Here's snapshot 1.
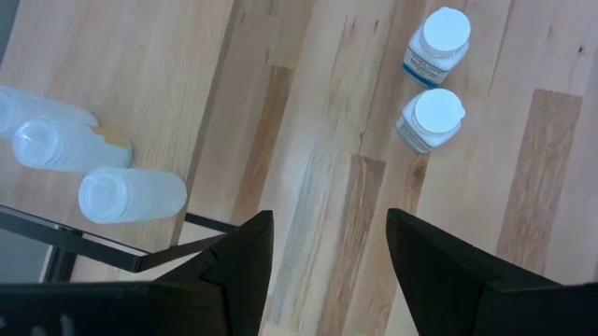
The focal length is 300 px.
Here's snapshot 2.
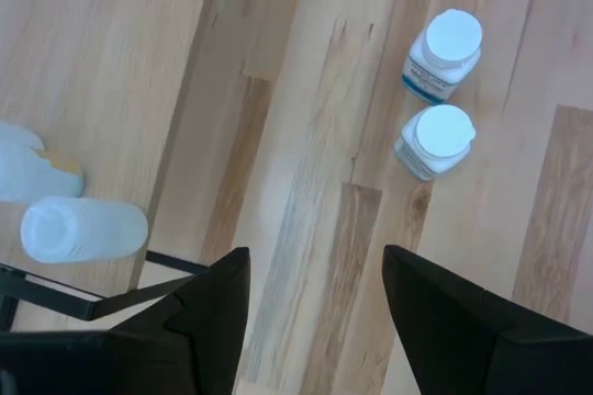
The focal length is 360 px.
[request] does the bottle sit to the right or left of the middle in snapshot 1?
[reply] right
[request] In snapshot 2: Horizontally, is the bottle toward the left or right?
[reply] right
